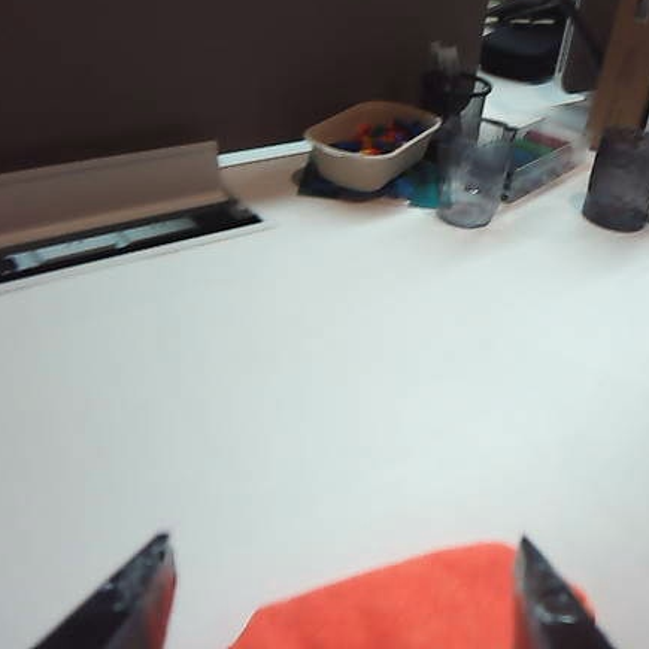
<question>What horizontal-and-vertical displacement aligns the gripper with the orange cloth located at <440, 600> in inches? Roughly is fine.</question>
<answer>right: 1 in, then down: 9 in</answer>
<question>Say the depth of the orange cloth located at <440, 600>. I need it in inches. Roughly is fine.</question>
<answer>14 in</answer>
